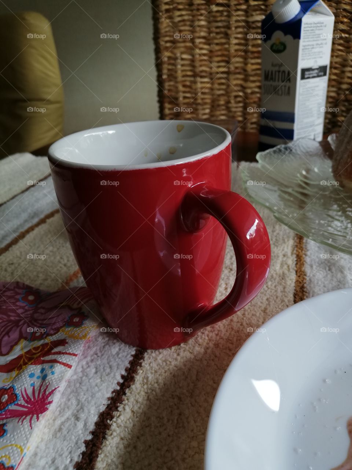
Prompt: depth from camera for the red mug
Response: The camera is 23.8 centimeters from the red mug.

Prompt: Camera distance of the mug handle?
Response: Maybe 22.1 centimeters.

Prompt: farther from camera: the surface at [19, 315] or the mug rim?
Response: the surface at [19, 315]

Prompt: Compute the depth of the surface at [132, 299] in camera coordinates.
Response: I'd estimate 25.7 centimeters.

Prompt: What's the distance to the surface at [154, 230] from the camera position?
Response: 23.8 centimeters from the camera.

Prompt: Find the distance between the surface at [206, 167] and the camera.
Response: Close to 24.0 centimeters.

